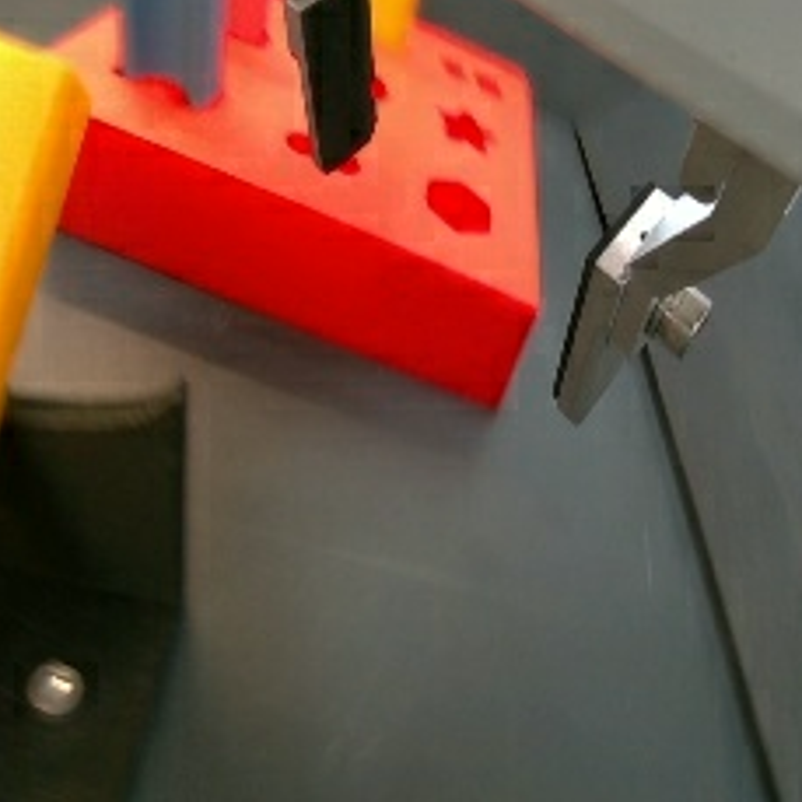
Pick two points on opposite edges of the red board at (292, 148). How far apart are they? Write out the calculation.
True size ≈ 22.1 cm
Edge pixels: (65, 55), (538, 249)
Apparent size = √((538 − 65)² + (249 − 55)²) = 511 px
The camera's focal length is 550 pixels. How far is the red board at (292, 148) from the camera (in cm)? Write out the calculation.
Depth = focal length × true size / apparent size = 550 × 22.1 / 511 = 23.8 cm
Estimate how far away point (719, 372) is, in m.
0.29
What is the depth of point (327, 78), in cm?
14.2
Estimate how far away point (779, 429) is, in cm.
25.6
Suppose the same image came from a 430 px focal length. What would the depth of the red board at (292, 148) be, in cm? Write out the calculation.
Depth = focal length × true size / apparent size = 430 × 22.1 / 511 = 18.6 cm
